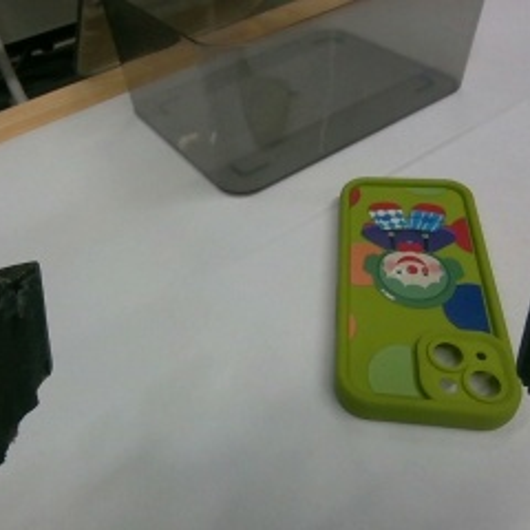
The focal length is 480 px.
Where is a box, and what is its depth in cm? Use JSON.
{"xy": [268, 80], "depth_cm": 26.3}
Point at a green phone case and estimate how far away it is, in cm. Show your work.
Position in the image: (425, 361)
Edges: (338, 303), (497, 303)
Span in pixels = 497 - 338 = 159 px
Real span ≈ 7.4 cm
Distance from the camera = focal length × real span / span in pixels = 480 × 7.4 / 159 = 22.3 cm
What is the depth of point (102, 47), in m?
0.43
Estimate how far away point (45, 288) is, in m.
0.27
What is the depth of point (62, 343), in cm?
24.6
